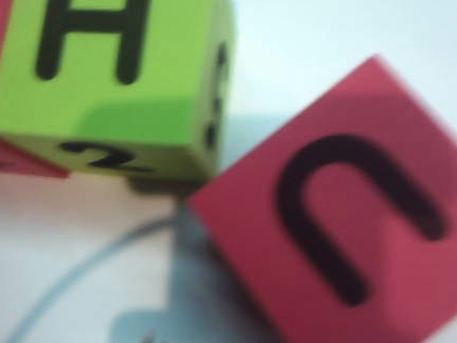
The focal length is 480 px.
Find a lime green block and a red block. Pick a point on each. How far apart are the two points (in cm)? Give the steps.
Lime green block: at (112, 83), depth ≈ 10.6 cm
Red block: at (364, 230), depth ≈ 9.5 cm
Offset across the image ≈ 6.1 cm
Depth offset = 10.6 − 9.5 = 1.1 cm
Total distance = √(offset across the image² + depth offset²) = √(6.1² + 1.1²) = 6.2 cm
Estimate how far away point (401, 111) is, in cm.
9.6
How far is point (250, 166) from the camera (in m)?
0.10
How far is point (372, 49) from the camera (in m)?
0.15
